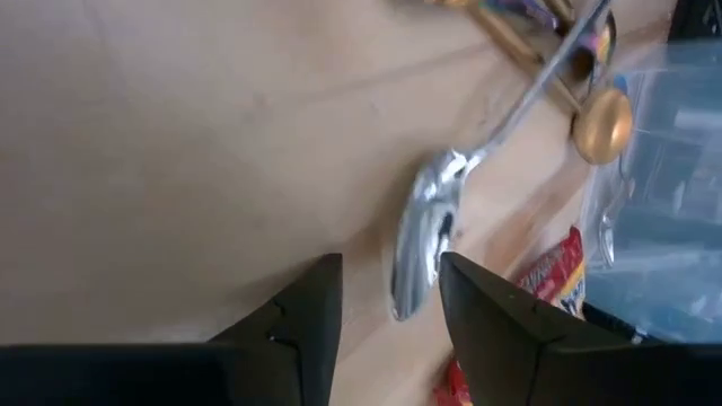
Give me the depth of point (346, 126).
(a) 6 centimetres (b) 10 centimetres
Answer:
b
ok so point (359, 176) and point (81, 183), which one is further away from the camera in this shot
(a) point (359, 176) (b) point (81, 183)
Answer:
a
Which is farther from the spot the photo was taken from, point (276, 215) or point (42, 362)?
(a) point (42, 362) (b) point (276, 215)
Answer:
b
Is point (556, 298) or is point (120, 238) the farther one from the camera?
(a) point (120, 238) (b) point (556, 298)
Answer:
b
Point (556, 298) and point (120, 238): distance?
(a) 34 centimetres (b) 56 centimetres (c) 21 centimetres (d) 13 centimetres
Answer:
c
